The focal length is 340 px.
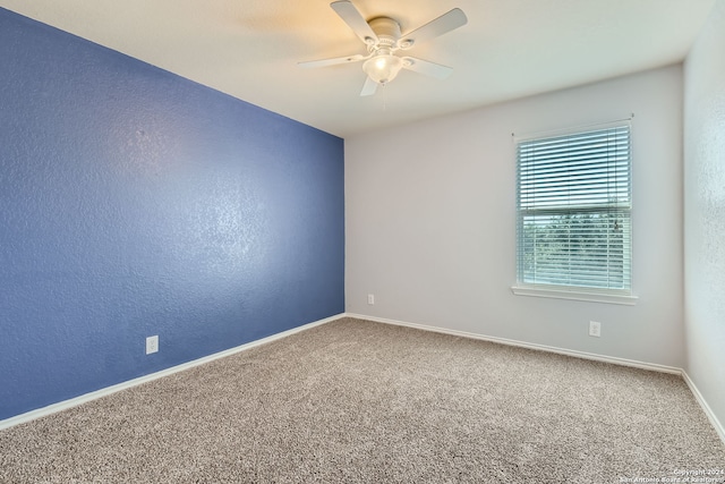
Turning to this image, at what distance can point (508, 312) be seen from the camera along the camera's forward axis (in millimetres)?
3248

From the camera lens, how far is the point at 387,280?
4.04 metres

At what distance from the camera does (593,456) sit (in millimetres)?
1615

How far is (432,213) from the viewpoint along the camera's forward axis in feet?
12.1

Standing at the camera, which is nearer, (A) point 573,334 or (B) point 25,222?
(B) point 25,222

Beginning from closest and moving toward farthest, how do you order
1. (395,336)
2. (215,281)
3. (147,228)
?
(147,228), (215,281), (395,336)

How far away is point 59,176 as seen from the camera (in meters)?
2.08

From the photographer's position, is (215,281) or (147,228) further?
(215,281)

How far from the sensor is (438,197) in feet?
11.9

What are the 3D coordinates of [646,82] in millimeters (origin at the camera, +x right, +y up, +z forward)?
(2149, 1209, 2605)

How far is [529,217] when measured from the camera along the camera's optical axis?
314cm

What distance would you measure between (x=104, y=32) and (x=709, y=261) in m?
3.81

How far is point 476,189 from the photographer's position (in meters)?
3.39

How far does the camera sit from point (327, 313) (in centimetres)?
415

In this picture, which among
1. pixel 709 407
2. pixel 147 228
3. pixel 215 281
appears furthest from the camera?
pixel 215 281

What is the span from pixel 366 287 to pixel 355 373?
169cm

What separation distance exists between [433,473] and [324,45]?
247 cm

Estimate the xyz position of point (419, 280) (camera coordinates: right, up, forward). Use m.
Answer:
(0.63, -0.42, 3.79)

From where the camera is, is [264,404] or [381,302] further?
[381,302]

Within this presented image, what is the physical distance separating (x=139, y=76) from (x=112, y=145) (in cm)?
55

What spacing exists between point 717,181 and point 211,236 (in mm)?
3373

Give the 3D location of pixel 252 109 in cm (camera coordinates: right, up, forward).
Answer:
(-104, 125, 325)

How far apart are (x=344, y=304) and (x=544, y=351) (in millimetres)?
2293
